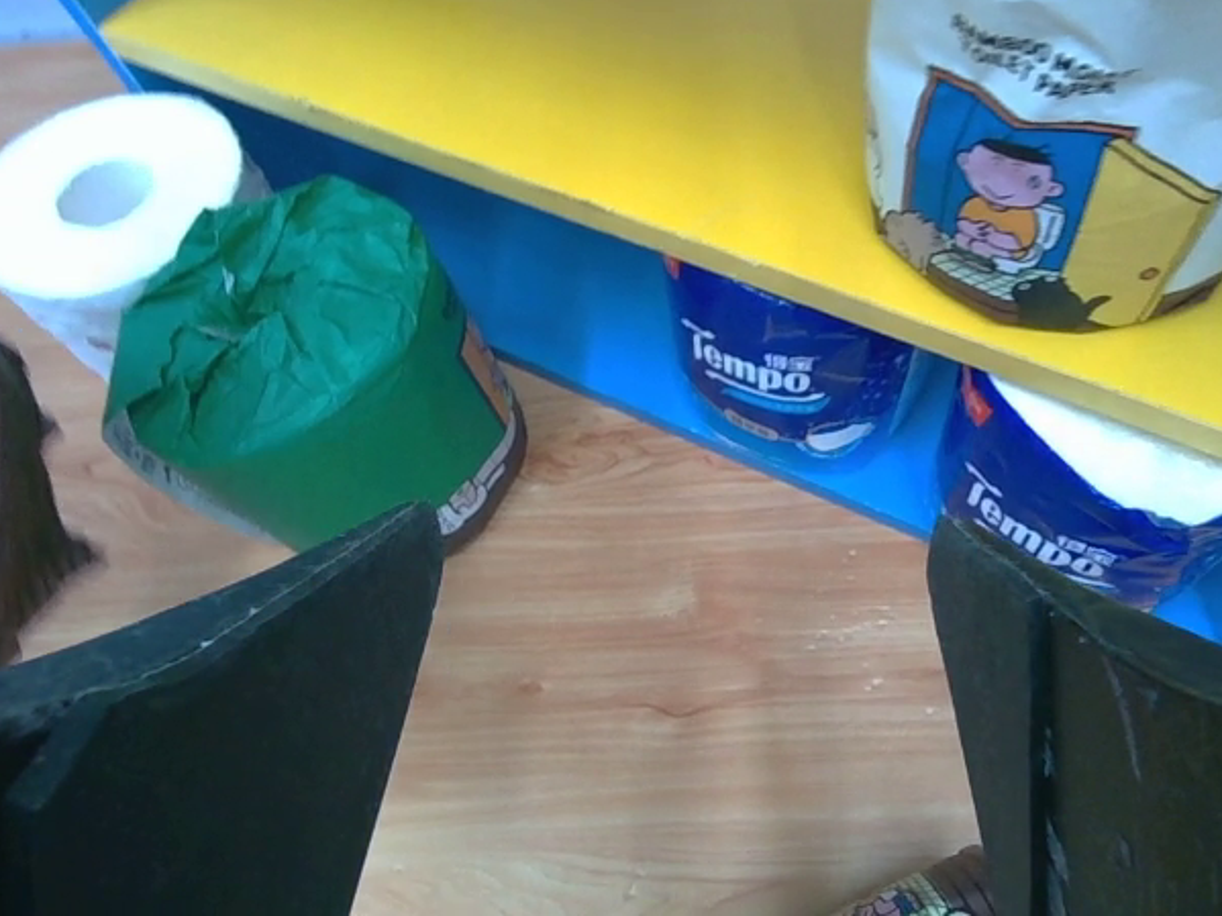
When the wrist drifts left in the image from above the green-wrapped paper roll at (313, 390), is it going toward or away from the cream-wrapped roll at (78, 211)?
toward
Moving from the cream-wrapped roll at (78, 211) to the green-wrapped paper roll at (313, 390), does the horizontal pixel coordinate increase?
yes
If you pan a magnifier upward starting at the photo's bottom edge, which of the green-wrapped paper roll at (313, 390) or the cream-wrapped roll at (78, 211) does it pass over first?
the green-wrapped paper roll
